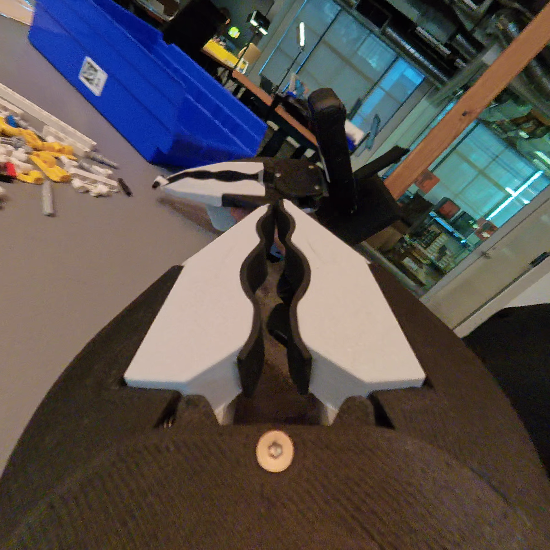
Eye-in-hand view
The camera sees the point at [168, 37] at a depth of 1.90 m.
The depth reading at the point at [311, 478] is 0.05 m.
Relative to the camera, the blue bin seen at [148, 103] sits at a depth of 0.34 m.
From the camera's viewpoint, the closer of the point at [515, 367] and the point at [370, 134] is the point at [515, 367].
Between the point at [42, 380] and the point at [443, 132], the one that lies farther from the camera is the point at [443, 132].
